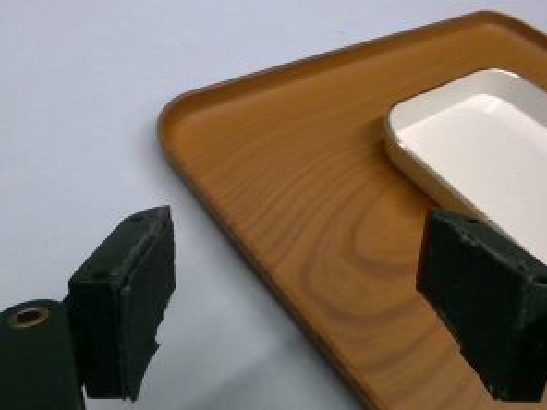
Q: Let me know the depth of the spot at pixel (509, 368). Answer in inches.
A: 2.8 inches.
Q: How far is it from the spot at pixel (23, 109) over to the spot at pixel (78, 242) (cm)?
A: 9.6 centimetres.
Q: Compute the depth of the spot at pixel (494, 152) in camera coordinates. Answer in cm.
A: 26.3 centimetres.
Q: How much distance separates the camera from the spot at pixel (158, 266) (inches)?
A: 3.3 inches.
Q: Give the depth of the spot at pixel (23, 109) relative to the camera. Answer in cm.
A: 21.4 centimetres.
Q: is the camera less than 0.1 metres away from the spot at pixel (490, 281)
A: Yes.
